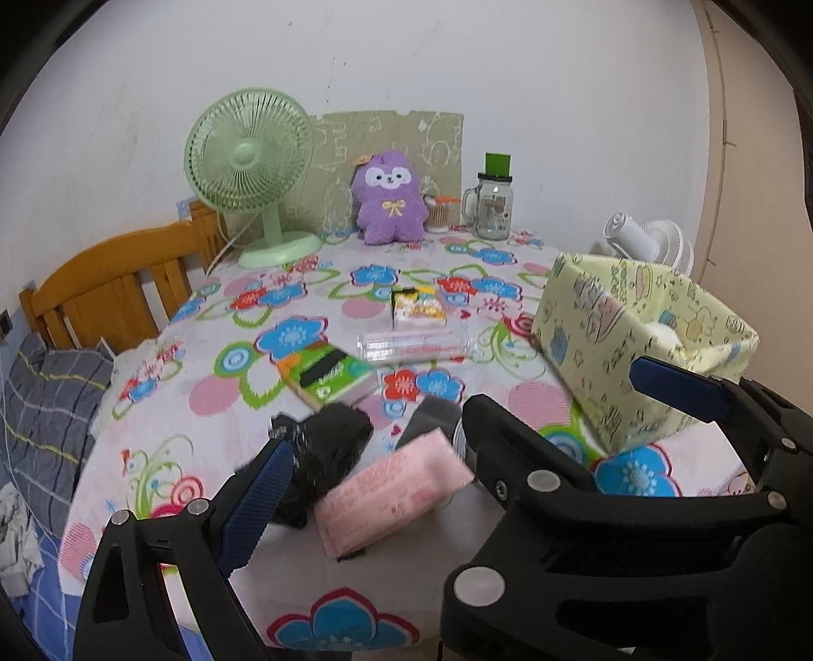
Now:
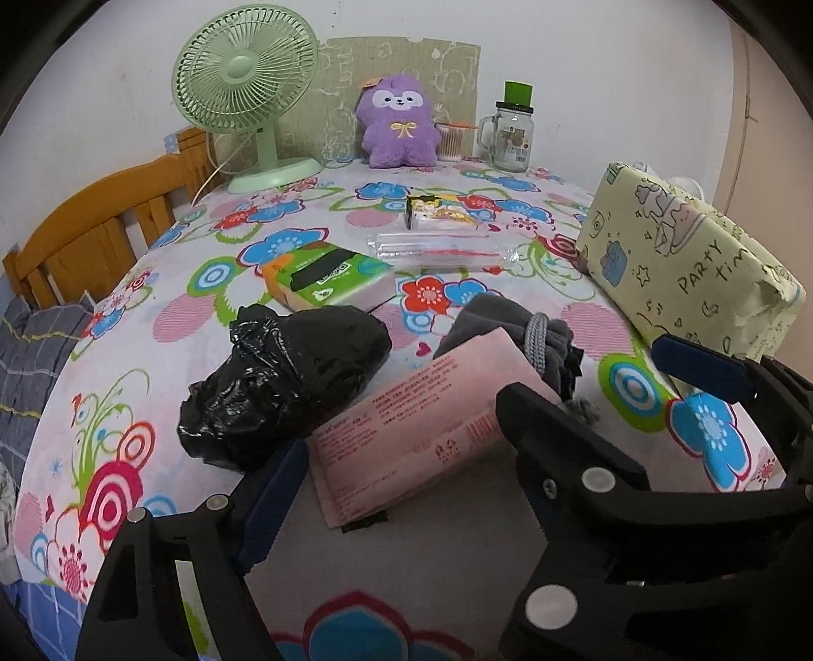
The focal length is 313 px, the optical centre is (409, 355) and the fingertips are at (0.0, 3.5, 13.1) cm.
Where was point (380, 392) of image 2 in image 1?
[360, 473]
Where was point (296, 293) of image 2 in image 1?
[304, 389]
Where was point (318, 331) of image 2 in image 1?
[325, 431]
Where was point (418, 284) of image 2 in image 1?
[396, 376]
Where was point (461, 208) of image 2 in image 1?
[435, 302]
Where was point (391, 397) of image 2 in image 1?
[366, 476]
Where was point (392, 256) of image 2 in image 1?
[375, 355]
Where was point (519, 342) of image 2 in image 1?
[450, 438]
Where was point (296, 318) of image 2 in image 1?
[310, 422]
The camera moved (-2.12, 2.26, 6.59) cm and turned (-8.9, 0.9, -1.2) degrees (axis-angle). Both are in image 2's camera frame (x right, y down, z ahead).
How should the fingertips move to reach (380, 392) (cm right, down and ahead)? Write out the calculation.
In image 1: (360, 473)
Lens distortion: too large to triangulate
Estimated depth: about 11.4 cm
Right of the camera = (x - centre x) * depth / focal length = (380 - 409) * 11.4 / 313 = -1.1 cm
Down from the camera = (y - centre y) * depth / focal length = (392 - 355) * 11.4 / 313 = 1.3 cm
Offset = (right, down, depth) - fingertips = (-1.1, 1.3, 11.4) - (0.0, 3.5, 13.1) = (-1.1, -2.2, -1.7) cm
If I closed now, would that point be between the fingertips? no
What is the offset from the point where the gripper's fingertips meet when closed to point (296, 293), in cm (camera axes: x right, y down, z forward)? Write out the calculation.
In image 1: (304, 389)
Lens distortion: too large to triangulate
Estimated depth: about 15.9 cm
Right of the camera: about -6.1 cm
Down from the camera: about -3.3 cm
Offset = (right, down, depth) - fingertips = (-6.1, -3.3, 15.9) - (0.0, 3.5, 13.1) = (-6.1, -6.8, 2.8) cm
If I closed now, would that point be between the fingertips? no
